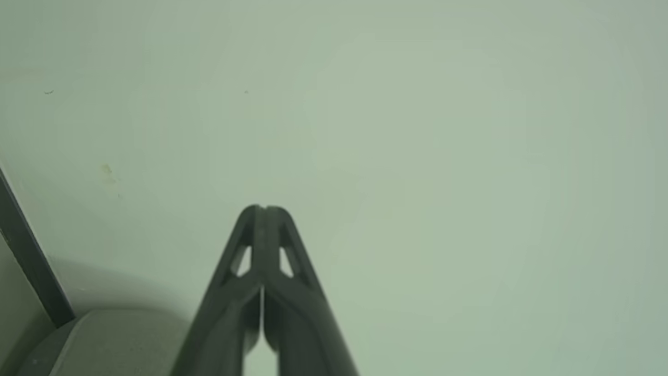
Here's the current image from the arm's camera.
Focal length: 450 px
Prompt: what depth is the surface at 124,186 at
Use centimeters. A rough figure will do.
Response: ~62 cm

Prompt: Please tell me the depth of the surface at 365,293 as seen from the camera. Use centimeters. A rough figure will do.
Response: ~77 cm

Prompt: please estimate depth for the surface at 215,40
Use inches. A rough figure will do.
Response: ~21 in

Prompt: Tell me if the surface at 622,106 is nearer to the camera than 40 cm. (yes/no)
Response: no

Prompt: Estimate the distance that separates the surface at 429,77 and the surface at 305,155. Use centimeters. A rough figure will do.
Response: ~19 cm

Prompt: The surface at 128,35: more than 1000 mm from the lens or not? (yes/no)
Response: no

